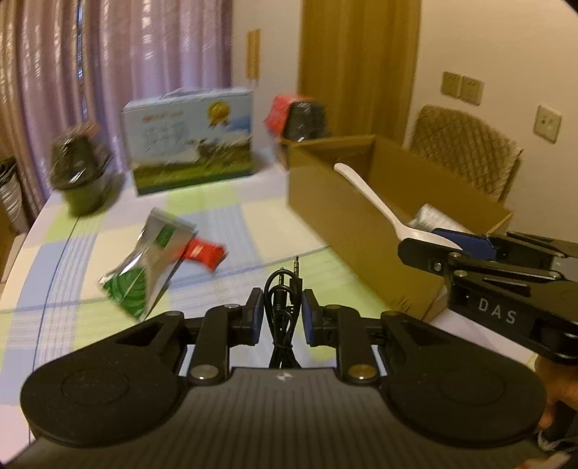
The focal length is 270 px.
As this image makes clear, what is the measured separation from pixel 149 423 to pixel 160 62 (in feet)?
4.949

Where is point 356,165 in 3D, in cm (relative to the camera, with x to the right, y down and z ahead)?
(15.3, -13.7, 54.9)

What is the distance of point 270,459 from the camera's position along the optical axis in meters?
0.035

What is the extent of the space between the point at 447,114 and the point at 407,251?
838 mm

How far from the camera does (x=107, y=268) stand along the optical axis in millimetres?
364

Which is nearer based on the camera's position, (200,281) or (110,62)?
(200,281)

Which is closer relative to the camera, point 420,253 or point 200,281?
point 420,253

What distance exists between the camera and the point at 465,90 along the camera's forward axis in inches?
26.41

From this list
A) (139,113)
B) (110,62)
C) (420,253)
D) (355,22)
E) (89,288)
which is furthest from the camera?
(110,62)

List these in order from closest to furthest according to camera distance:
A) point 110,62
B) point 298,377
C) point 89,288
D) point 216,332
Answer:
point 298,377 < point 216,332 < point 89,288 < point 110,62

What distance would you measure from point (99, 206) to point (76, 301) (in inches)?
10.58

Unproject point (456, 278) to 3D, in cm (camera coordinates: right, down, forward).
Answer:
(8.2, 2.3, 10.8)

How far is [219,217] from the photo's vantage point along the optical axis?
1.611 ft

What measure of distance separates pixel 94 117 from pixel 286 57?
3.431 feet

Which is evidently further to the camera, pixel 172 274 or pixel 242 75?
pixel 242 75

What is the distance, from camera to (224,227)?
0.467m

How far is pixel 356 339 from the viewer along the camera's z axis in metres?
0.077

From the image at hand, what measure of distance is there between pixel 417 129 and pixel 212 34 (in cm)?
110.7

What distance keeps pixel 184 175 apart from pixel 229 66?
40.86 inches

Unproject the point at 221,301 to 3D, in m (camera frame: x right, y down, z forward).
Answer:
(-0.082, 0.095, 0.339)

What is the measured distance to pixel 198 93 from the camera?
19.67 inches

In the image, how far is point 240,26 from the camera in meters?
1.027

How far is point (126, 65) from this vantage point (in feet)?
3.373
